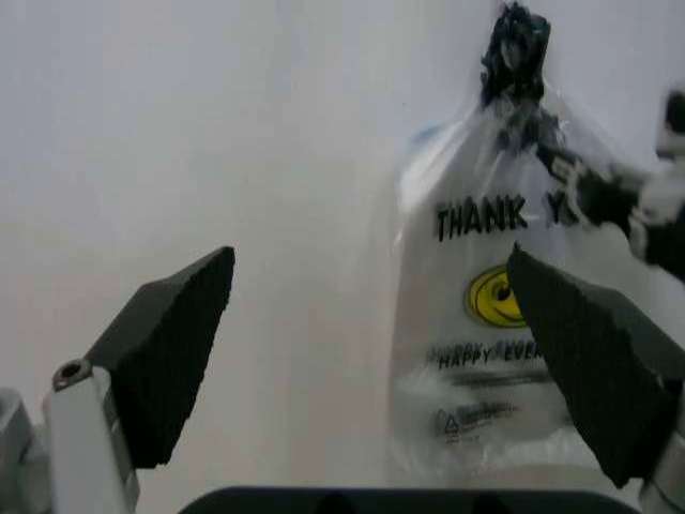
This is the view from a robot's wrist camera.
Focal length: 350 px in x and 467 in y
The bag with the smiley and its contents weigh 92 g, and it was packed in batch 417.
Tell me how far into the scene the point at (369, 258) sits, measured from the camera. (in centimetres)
Around 46.8 centimetres.

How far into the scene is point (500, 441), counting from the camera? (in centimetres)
Around 46.7 centimetres.

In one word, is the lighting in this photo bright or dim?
Dim

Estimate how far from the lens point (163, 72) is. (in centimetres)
Around 42.2 centimetres.

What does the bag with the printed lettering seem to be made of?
Thin translucent plastic

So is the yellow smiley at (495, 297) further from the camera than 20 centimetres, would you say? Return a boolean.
True

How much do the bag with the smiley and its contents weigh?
92 g

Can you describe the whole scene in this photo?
A pale bag printed with dark lettering and a yellow smiley face lies against a plain whitish surface. Two dark gripper fingers reach in from the left and right, the right one covering part of the bag. Another black-and-white mechanical part reaches in from the right edge towards the top of the bag.

